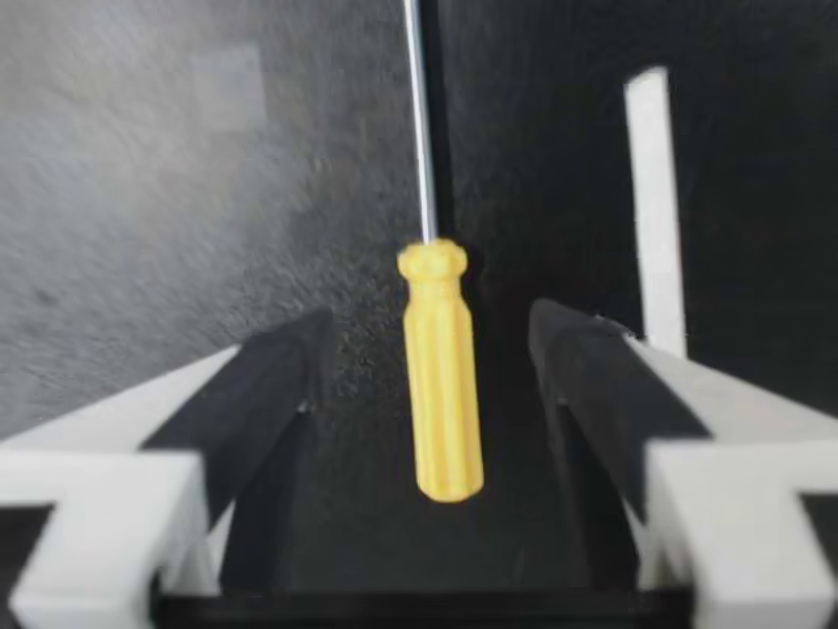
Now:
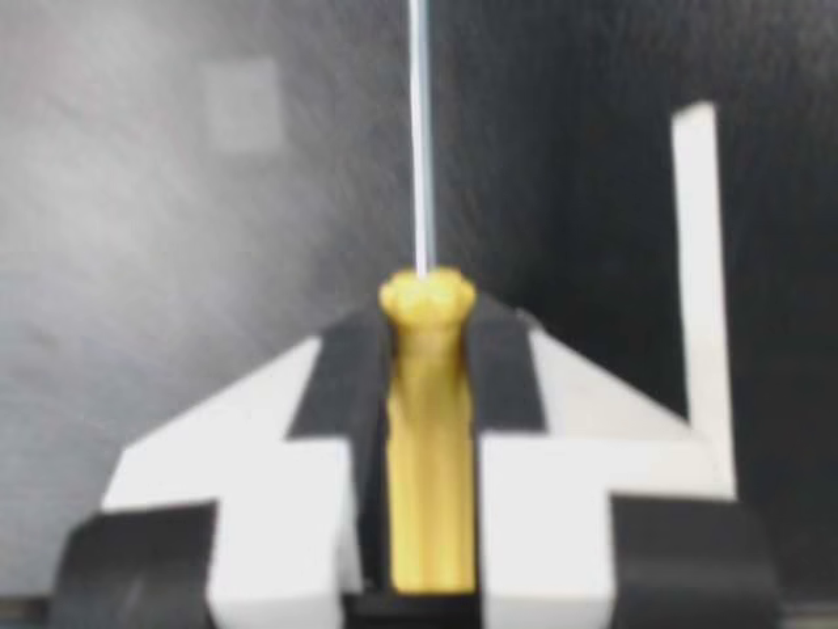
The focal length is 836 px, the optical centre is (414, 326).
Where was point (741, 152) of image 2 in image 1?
[690, 108]
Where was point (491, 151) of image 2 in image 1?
[459, 117]
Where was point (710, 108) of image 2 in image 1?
[661, 73]
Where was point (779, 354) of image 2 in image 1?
[730, 293]
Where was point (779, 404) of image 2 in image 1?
[731, 339]
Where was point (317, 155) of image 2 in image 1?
[301, 128]
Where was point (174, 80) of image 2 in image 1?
[168, 64]
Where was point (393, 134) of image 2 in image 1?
[368, 105]
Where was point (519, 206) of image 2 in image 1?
[486, 167]
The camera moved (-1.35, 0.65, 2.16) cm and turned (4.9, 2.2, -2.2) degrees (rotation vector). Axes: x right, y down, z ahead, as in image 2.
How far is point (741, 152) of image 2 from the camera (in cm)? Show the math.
Same point in image 1: (690, 108)
Lens distortion: small
Corrected for the turn = (690, 108) rotated by (-4.9, -2.2, 2.2) degrees = (657, 195)
Shift in x = 657 − 741 = -84 px
Pixels from centre = 657 − 414 = 243 px
Depth = (focal length × move right − pixels from centre × move ahead) ÷ shift = (836 × (-1.35) − 243 × 2.16) ÷ (-84) = (-1128.6 − 524.88) ÷ (-84) = -1653.48 ÷ (-84) = 19.7 cm
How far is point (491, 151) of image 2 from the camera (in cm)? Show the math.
Same point in image 1: (459, 117)
Lens distortion: small
Corrected for the turn = (459, 117) rotated by (-4.9, -2.2, 2.2) degrees = (433, 193)
Shift in x = 433 − 491 = -58 px
Pixels from centre = 433 − 414 = 19 px
Depth = (focal length × move right − pixels from centre × move ahead) ÷ shift = (836 × (-1.35) − 19 × 2.16) ÷ (-58) = (-1128.6 − 41.04) ÷ (-58) = -1169.64 ÷ (-58) = 20.2 cm
